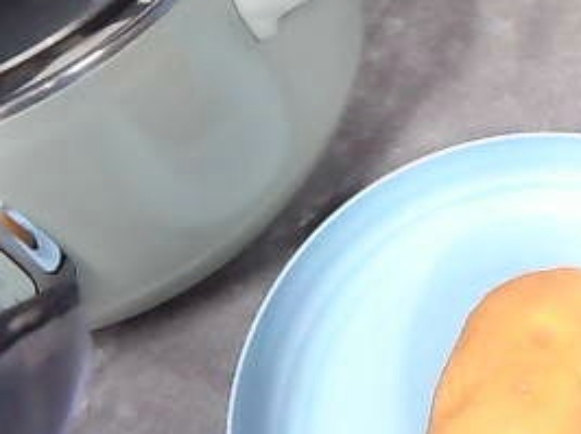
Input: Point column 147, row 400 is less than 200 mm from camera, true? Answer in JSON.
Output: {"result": false}
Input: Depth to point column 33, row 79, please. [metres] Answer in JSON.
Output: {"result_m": 0.292}
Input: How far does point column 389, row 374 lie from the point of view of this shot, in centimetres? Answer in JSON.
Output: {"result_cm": 35.6}
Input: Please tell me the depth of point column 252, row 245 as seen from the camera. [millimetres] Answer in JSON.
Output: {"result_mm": 407}
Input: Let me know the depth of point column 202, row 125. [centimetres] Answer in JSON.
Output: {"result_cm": 32.8}
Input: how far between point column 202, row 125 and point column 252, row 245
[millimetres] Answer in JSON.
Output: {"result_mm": 90}
